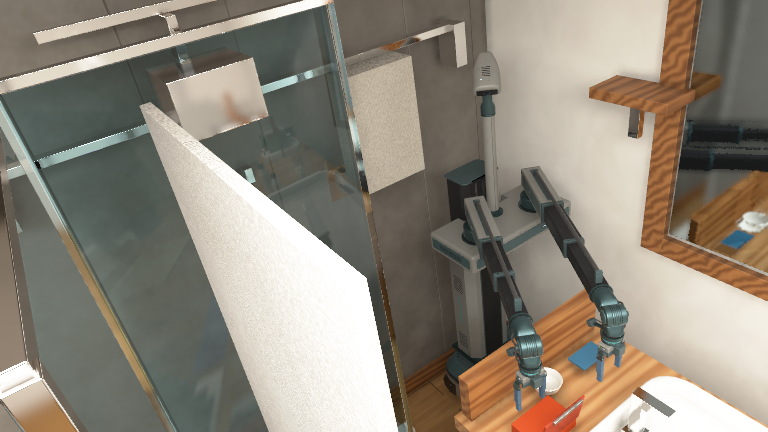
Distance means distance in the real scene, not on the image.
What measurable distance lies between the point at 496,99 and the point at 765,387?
1625 mm

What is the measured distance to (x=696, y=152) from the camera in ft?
6.285

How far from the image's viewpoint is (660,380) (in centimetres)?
182.4

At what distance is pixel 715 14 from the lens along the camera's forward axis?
1.683 metres

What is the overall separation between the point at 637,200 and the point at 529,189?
0.426m

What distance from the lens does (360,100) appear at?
6.584 ft

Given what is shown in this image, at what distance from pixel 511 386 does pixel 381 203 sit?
1.000m

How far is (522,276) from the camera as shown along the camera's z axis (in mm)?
3077

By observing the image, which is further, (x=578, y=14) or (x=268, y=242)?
(x=578, y=14)

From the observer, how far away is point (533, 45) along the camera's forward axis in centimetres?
233.8

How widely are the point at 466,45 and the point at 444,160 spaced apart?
544 millimetres

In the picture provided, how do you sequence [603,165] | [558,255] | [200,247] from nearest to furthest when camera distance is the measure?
[200,247] → [603,165] → [558,255]

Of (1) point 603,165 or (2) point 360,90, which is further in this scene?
(1) point 603,165

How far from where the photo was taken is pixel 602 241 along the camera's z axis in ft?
8.099

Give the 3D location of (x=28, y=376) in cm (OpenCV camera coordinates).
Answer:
(-27.0, 12.2, 41.6)

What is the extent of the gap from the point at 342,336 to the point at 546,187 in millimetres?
1673

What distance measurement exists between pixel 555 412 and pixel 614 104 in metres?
1.174

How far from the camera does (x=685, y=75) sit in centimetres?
181.9

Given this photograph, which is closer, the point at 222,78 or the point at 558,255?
the point at 222,78

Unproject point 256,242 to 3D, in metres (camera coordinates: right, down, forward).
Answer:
(-0.218, 0.045, 0.937)

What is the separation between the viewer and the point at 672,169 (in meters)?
1.999

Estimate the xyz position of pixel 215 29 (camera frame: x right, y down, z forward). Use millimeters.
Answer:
(-478, -529, 1552)

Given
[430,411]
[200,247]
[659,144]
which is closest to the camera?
[200,247]
